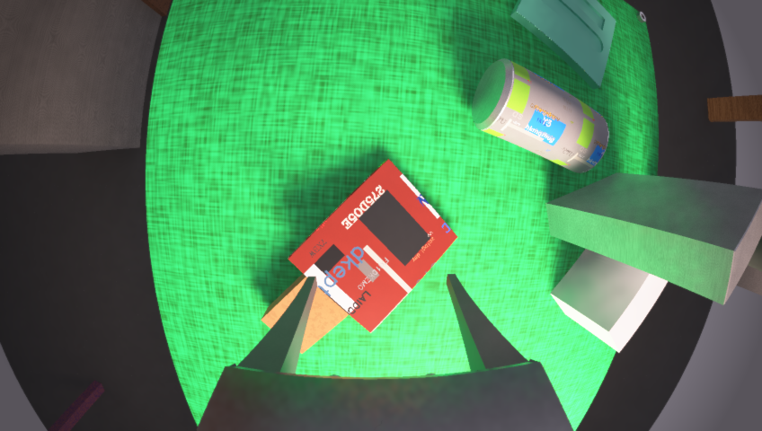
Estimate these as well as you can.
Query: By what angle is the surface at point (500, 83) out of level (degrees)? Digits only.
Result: 89
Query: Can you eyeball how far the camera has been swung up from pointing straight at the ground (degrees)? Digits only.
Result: 11
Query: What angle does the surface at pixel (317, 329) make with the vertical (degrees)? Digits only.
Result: 90
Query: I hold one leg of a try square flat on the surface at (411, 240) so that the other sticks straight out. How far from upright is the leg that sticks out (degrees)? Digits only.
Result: 14
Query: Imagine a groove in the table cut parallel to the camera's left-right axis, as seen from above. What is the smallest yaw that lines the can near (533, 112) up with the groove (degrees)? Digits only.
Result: 16
